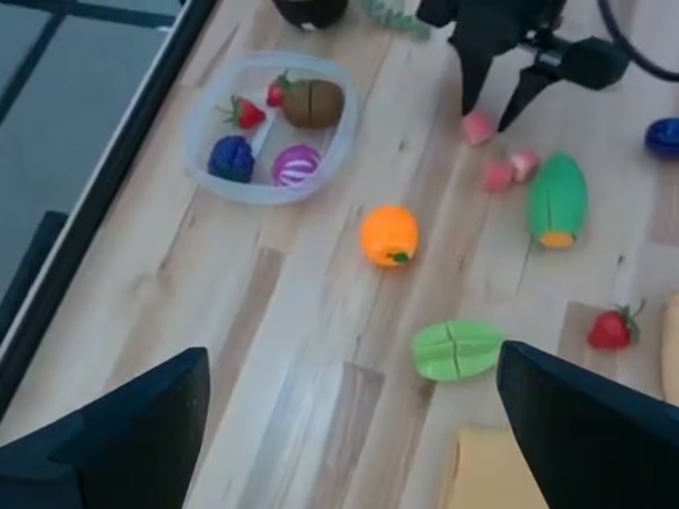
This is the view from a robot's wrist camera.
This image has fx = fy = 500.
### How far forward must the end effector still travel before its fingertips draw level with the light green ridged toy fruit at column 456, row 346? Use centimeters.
26.9 cm

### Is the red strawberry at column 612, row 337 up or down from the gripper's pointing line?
down

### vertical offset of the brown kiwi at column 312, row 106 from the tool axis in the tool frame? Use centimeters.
up by 5.0 cm

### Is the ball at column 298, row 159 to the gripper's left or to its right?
left

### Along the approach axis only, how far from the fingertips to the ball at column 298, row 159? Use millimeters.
394 mm

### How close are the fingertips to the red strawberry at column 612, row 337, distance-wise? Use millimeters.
375 mm

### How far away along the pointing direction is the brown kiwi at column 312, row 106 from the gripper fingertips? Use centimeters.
43.6 cm

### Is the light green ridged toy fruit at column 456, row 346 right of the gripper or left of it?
right

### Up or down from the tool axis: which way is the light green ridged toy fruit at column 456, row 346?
down

